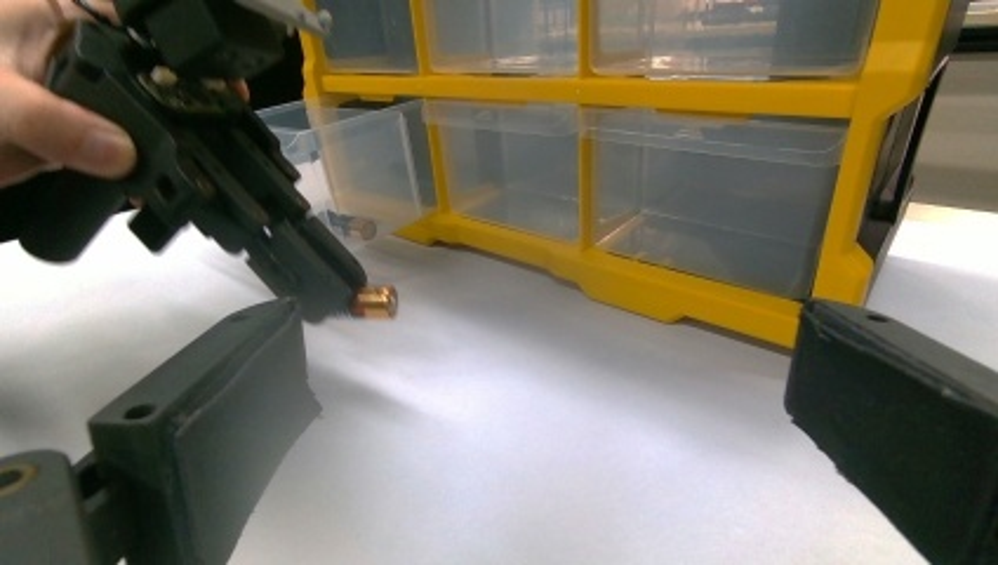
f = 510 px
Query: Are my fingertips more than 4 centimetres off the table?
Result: Yes
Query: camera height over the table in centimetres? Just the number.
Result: 15
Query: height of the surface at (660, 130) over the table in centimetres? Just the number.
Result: 10
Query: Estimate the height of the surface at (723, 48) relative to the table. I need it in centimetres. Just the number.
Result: 13
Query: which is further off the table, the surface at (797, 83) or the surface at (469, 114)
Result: surface at (797, 83)
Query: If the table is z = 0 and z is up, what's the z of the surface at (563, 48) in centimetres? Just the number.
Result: 13
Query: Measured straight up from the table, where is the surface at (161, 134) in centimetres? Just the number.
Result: 12
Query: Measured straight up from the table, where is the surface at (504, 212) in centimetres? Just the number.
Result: 3
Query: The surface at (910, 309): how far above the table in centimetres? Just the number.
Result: 0
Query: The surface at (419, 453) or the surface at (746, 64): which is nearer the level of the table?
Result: surface at (419, 453)
